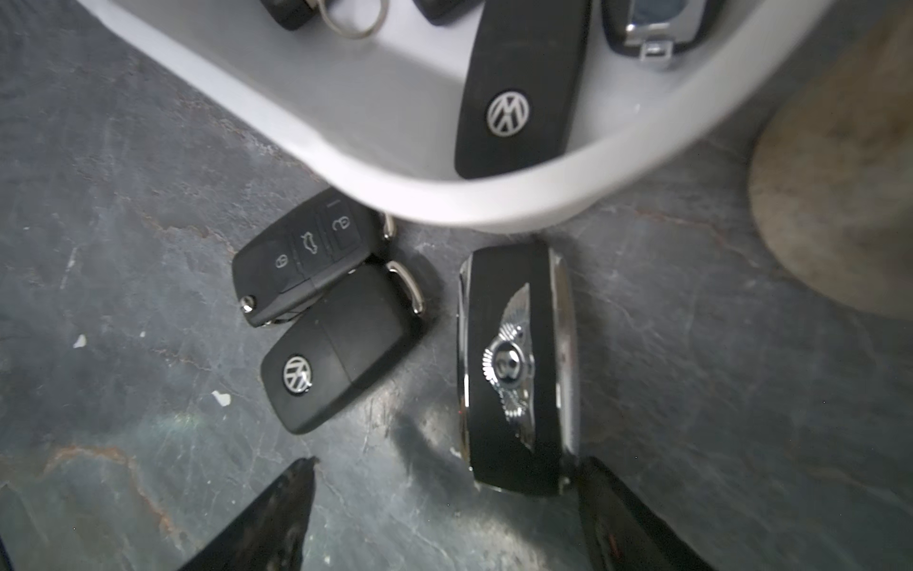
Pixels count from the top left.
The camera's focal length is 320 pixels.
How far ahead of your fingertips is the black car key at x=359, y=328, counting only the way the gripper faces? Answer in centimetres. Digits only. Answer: 2.8
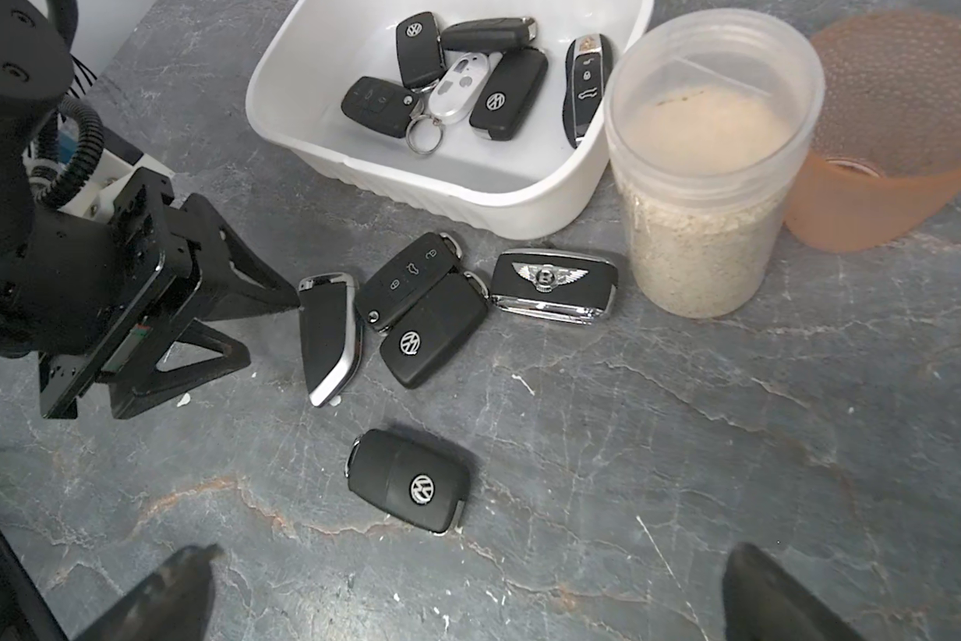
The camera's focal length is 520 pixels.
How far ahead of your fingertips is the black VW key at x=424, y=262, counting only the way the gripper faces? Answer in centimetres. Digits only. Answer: 21.3
